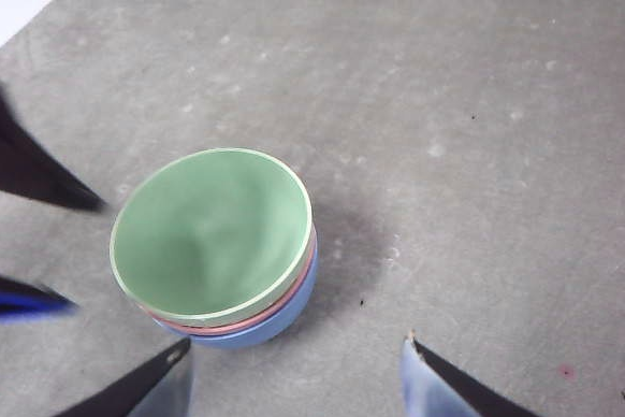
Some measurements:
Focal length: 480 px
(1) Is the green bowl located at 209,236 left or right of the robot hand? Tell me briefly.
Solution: Left!
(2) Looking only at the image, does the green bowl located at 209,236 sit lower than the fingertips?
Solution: No.
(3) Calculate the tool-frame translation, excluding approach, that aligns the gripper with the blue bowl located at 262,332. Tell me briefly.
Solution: It's 1.0 inches to the left and 4.3 inches down.
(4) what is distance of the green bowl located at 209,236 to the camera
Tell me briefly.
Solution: Looks like 17.5 inches.
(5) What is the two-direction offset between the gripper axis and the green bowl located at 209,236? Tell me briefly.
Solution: Go 3.2 inches to the left and 2.8 inches down.
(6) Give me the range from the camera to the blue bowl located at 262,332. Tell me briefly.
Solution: I'd say 14.0 inches.
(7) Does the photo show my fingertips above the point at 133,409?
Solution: Yes.
